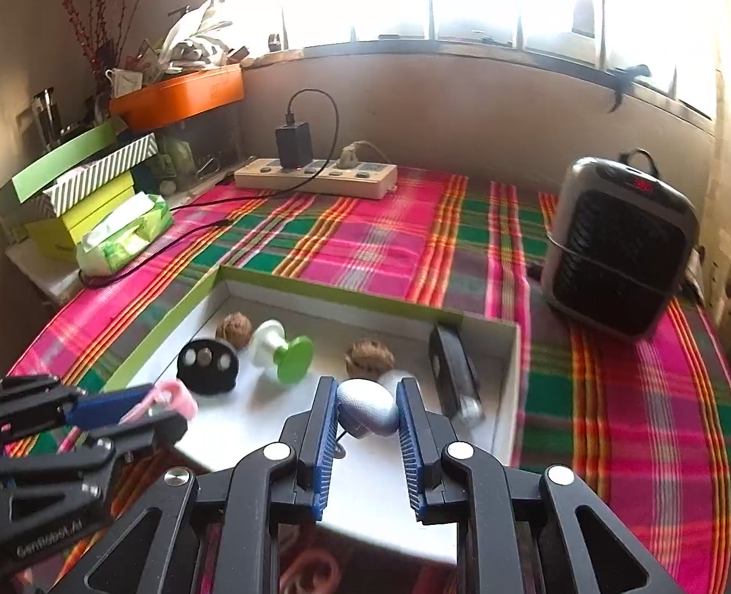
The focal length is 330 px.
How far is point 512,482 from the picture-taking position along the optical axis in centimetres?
6.9

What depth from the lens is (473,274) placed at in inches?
11.51

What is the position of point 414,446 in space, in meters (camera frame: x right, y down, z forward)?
(0.013, 0.039, 0.081)

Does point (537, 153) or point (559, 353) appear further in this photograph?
point (537, 153)

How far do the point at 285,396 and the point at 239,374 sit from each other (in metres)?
0.04

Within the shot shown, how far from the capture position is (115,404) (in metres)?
0.13

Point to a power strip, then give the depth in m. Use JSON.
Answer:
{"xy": [315, 177], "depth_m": 0.434}

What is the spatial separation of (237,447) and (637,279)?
292 millimetres

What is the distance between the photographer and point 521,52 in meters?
0.36

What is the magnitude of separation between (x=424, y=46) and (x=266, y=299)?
456 mm

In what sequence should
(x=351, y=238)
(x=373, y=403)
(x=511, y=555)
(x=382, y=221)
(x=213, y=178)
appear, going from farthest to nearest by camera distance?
(x=213, y=178), (x=382, y=221), (x=351, y=238), (x=373, y=403), (x=511, y=555)

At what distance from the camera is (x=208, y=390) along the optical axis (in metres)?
0.20

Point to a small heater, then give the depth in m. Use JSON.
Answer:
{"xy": [617, 250], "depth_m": 0.183}

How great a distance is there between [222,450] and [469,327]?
0.17 meters

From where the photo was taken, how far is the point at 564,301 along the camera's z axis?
23.2cm

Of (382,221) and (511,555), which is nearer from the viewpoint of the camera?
(511,555)

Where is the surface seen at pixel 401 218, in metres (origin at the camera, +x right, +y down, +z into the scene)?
(0.042, -0.090, 0.376)

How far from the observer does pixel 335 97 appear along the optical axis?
1.656ft

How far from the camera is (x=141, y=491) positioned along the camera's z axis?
14.7 cm
